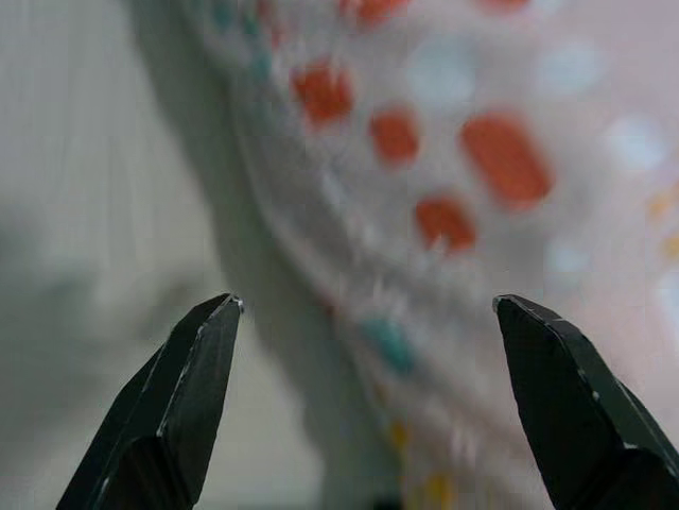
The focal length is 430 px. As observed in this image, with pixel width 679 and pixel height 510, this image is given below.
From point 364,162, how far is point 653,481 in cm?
13.1

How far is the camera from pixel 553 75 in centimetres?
13.6

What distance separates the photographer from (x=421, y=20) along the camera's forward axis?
14.6cm

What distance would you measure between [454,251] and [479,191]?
2.4cm

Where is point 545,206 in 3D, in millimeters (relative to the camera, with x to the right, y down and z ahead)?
(66, -15, 137)

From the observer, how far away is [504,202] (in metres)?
0.144

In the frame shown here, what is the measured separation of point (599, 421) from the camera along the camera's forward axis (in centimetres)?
7.1

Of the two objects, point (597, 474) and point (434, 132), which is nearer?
point (597, 474)

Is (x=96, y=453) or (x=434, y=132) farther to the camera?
(x=434, y=132)

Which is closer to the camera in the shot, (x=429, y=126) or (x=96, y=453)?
(x=96, y=453)

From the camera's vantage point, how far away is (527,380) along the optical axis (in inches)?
3.77

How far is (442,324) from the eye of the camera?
0.170 metres

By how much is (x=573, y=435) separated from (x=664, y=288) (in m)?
0.081

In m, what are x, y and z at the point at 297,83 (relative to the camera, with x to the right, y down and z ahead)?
(-0.018, -0.068, 0.173)

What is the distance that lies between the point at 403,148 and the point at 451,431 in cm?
12.3

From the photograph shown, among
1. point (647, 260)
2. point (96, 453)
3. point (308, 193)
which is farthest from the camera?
point (308, 193)

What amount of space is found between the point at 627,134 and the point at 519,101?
34 mm

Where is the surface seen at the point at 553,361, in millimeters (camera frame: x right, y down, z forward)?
(43, 22, 86)

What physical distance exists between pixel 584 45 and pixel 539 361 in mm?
105

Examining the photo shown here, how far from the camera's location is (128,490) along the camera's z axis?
0.064 metres

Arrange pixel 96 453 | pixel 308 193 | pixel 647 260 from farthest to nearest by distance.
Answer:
pixel 308 193 > pixel 647 260 > pixel 96 453

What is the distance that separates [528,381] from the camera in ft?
0.314

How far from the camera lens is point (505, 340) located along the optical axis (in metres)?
0.109
